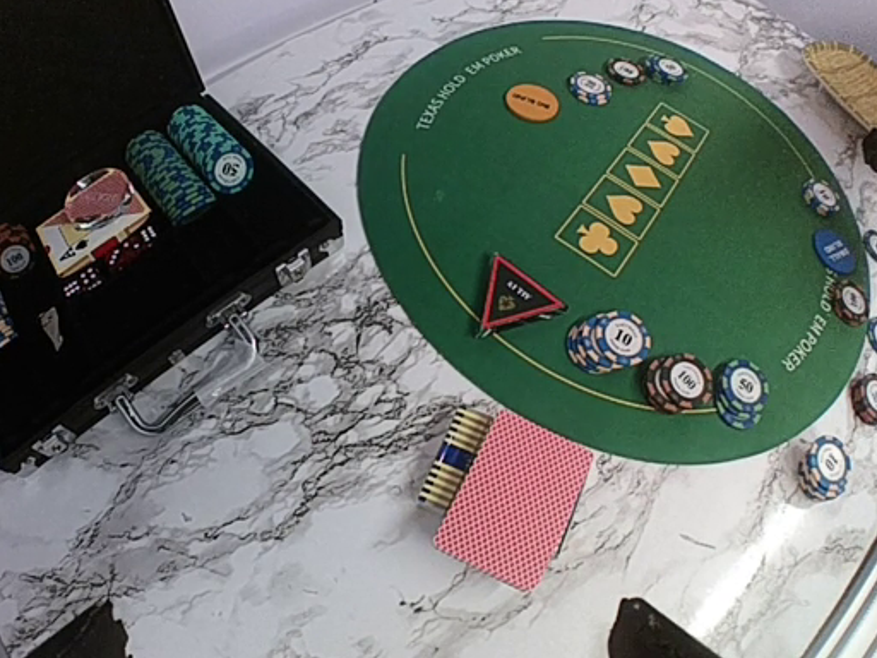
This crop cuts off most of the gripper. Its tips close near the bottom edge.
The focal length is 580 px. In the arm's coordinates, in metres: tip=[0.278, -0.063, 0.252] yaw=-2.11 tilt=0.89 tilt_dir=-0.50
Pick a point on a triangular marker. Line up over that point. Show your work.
Triangular marker: pixel (518, 299)
Going straight down, the gripper lands at: (390, 618)
Error right in the picture ~ 0.094 m
Error up in the picture ~ 0.203 m
Picture right, in the arm's axes = (cos(yaw), sin(yaw)) = (cos(-2.11), sin(-2.11)) = (-0.513, -0.858)
Picture up, in the arm's axes = (-sin(yaw), cos(yaw)) = (0.858, -0.513)
Move = error right * picture right + error up * picture up = 0.094 * (-0.513, -0.858) + 0.203 * (0.858, -0.513) = (0.126, -0.185) m
Target = tip + move = (0.278, -0.063) + (0.126, -0.185) = (0.404, -0.248) m
Length of the move = sqrt(0.126**2 + (-0.185)**2) = 0.224 m
Already lined up (within 0.02 m)? 0.224 >= 0.02, so no
